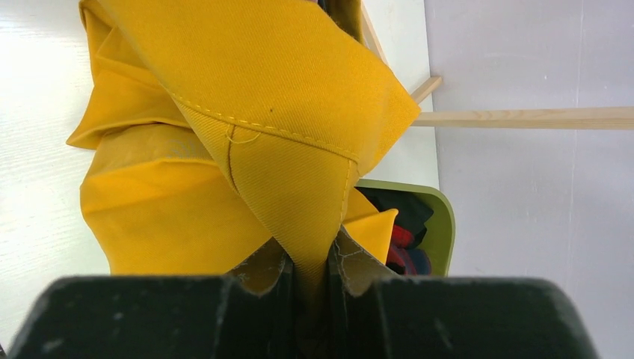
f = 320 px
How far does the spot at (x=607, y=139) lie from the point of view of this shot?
About 432 millimeters

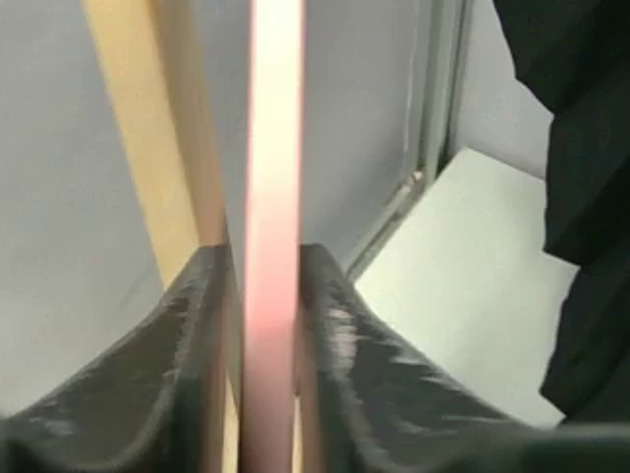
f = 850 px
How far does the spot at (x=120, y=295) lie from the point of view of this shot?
About 438 millimeters

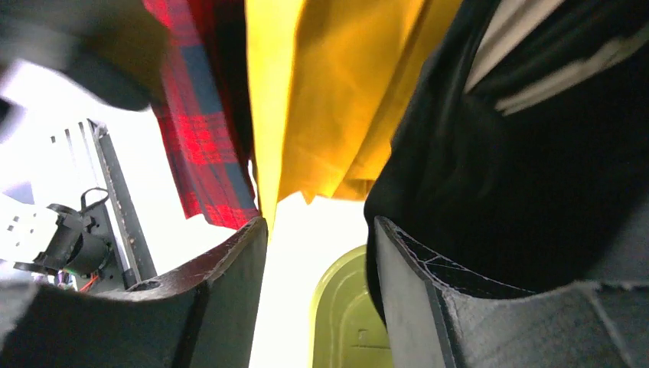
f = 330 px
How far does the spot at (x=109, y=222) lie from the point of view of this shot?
About 558 millimeters

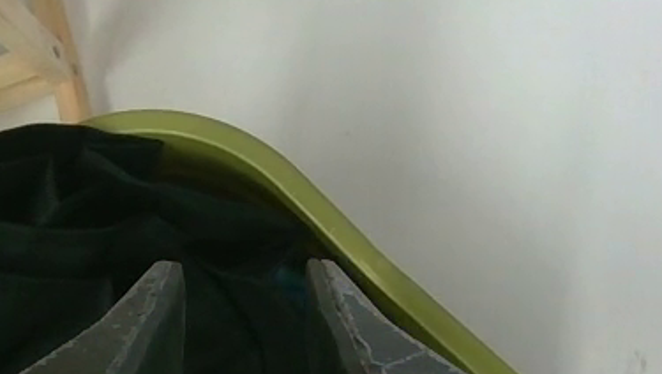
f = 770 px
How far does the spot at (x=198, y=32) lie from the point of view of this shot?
About 440 millimeters

